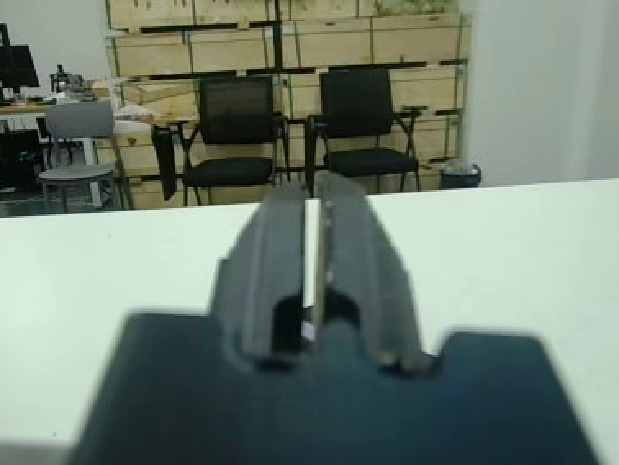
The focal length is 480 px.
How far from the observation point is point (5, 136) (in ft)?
10.09

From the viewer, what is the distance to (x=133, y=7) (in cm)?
260.6

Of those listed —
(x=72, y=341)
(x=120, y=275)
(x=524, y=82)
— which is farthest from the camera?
(x=524, y=82)

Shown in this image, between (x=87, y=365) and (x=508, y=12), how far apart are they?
258.3cm

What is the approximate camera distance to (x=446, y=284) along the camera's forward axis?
0.43m

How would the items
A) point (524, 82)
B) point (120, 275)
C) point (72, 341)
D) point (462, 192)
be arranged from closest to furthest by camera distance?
point (72, 341), point (120, 275), point (462, 192), point (524, 82)

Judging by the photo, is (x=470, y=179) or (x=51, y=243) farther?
(x=470, y=179)

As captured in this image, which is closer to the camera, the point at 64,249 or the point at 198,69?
the point at 64,249

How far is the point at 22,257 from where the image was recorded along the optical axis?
54.6cm

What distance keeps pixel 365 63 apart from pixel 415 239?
240.2 centimetres

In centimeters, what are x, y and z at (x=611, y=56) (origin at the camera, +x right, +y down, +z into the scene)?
(146.1, -85.2, 235.5)

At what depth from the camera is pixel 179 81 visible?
8.897ft

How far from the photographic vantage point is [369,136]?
2.58 m

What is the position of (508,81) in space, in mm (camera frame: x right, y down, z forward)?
(1006, -768, 2463)

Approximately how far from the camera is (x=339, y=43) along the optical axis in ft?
8.80

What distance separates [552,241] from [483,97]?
2207 mm

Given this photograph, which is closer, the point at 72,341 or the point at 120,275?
the point at 72,341

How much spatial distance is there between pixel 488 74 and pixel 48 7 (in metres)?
3.36

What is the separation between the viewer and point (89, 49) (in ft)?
12.59

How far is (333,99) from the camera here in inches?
98.35

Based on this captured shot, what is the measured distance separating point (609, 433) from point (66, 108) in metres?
2.66

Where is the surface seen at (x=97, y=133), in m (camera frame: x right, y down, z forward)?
(-1.090, -0.510, 2.465)

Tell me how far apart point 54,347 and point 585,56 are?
106.36 inches
